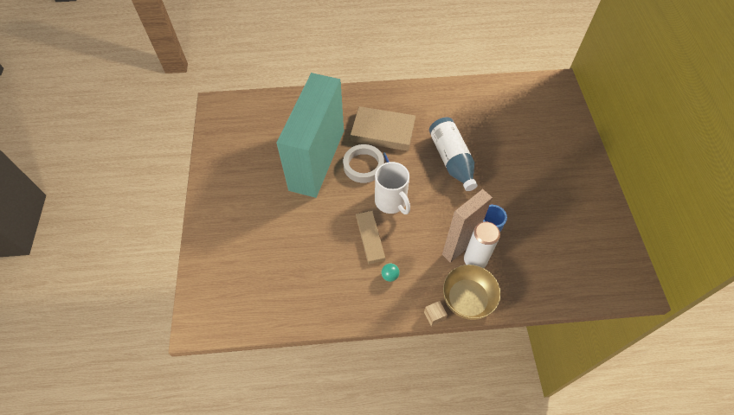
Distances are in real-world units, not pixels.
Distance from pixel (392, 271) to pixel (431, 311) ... 11.9cm
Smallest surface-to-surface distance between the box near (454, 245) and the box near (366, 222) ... 13.0cm
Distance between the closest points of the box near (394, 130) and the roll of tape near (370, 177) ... 1.9cm
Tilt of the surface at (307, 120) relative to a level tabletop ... 0 degrees
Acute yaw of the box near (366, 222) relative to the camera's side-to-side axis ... 77 degrees
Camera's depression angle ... 59 degrees
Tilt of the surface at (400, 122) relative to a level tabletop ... 0 degrees
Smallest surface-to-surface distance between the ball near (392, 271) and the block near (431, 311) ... 8.9cm
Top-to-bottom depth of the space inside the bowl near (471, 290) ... 3.9cm
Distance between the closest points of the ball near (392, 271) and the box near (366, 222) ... 1.9cm
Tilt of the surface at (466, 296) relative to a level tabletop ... 0 degrees
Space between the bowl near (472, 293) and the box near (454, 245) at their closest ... 3.1cm
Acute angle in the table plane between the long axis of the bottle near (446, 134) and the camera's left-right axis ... 73 degrees
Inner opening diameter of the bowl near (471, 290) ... 11.6cm
